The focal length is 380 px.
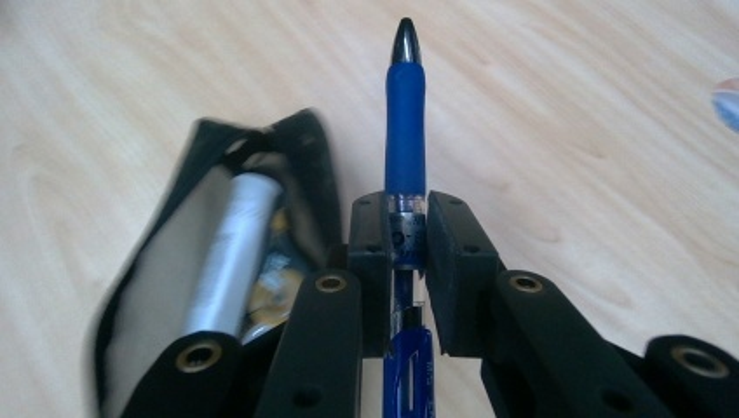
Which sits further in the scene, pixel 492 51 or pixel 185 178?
pixel 492 51

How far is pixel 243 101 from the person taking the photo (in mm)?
259

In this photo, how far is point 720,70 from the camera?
26.0cm

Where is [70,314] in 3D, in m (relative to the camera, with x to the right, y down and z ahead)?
(-0.170, 0.060, 0.214)

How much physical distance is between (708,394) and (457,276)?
4.0 centimetres

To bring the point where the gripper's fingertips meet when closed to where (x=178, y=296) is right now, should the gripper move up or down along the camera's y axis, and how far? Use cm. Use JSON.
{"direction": "down", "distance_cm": 4.2}

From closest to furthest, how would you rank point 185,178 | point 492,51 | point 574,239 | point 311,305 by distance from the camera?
point 311,305
point 185,178
point 574,239
point 492,51

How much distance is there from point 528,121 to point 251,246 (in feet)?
0.628

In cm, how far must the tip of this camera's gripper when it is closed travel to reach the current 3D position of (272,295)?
11.0

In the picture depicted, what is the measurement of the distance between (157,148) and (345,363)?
0.245 m

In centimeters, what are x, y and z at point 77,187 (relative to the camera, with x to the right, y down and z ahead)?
(-18.6, -1.5, 24.1)

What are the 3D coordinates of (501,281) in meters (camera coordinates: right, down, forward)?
(0.026, 0.014, 0.075)

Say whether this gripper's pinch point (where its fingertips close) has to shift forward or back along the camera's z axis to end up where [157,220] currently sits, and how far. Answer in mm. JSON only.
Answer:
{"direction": "forward", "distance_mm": 42}

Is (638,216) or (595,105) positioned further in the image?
(595,105)

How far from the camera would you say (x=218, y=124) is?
0.181 metres

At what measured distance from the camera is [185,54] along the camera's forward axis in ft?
0.898

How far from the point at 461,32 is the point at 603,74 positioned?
10.3 centimetres

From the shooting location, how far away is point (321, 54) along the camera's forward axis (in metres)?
0.271

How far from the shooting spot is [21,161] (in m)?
0.248

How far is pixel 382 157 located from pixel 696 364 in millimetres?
199

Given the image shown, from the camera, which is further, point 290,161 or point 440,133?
point 440,133

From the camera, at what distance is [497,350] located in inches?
2.86

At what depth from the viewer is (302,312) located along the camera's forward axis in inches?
2.55

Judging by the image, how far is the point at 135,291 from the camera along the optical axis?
5.90 inches

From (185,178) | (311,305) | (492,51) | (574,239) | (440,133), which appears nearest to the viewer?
(311,305)

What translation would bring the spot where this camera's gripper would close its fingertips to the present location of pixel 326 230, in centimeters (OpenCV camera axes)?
(-2.7, 0.1, 5.4)

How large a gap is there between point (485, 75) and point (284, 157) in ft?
0.538
